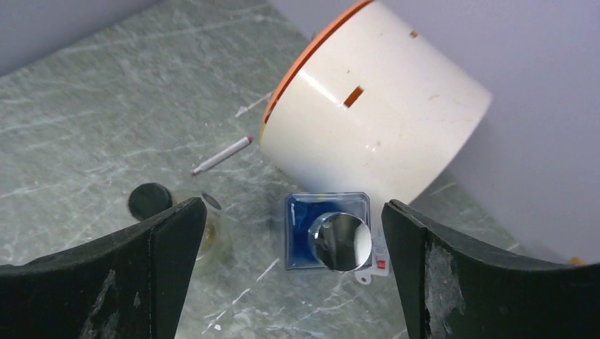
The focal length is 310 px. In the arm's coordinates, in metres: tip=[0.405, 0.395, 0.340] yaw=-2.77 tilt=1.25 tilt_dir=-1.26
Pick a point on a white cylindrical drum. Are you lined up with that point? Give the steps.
White cylindrical drum: pixel (378, 107)
Spot straight below the gripper: (261, 262)
Error right in the picture ≈ 0.091 m
Error up in the picture ≈ 0.122 m
Picture right, in the arm's axes = (cos(yaw), sin(yaw)) = (cos(-2.77), sin(-2.77)) = (-0.932, -0.363)
Picture up, in the arm's axes = (-sin(yaw), cos(yaw)) = (0.363, -0.932)
Move = error right * picture right + error up * picture up = 0.091 * (-0.932, -0.363) + 0.122 * (0.363, -0.932) = (-0.041, -0.147) m
Target = tip + move = (0.405, 0.395) + (-0.041, -0.147) = (0.364, 0.248) m
Length of the move = sqrt((-0.041)^2 + (-0.147)^2) = 0.153 m
Lined up (within 0.02 m)? 0.153 >= 0.02, so no
